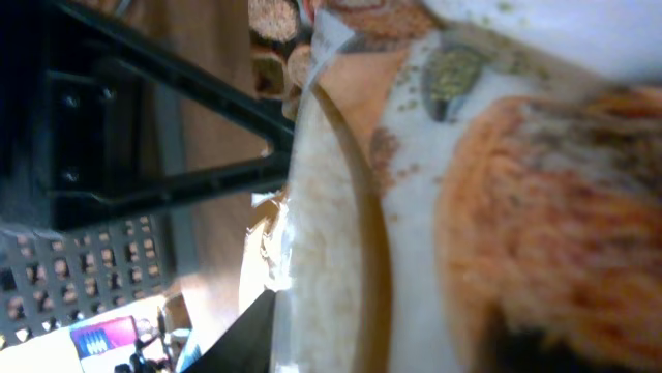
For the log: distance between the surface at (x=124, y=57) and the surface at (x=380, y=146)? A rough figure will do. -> Just about 0.08 m.
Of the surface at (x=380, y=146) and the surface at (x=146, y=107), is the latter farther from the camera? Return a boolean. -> True
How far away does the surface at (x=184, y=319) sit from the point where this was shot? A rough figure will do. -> The camera is 2.10 m from the surface at (x=184, y=319).
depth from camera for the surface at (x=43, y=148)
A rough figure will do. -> Estimated at 0.09 m.
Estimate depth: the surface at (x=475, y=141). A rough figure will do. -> It's about 0.06 m away.
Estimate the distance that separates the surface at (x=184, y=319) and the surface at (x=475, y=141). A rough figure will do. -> Approximately 2.40 m.
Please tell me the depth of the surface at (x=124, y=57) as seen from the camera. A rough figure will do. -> 0.09 m or so.
